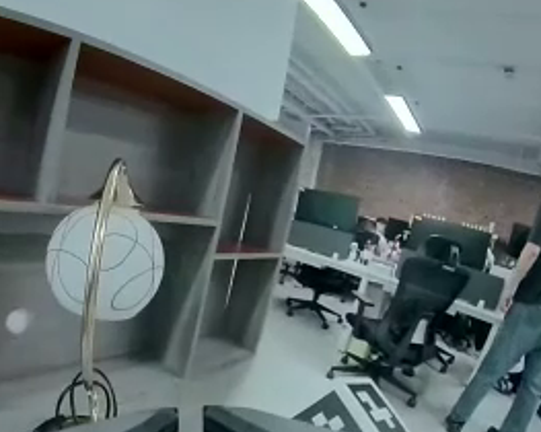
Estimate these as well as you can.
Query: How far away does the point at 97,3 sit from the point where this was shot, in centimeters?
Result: 40.3 centimeters, roughly.
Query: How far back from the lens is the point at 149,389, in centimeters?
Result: That's 47.9 centimeters.
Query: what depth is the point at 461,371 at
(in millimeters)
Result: Somewhere near 2616 millimeters.
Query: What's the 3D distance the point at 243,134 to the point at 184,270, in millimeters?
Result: approx 333 millimeters
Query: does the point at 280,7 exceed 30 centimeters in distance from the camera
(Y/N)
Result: Y
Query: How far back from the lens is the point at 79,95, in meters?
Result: Estimated at 0.414 meters.
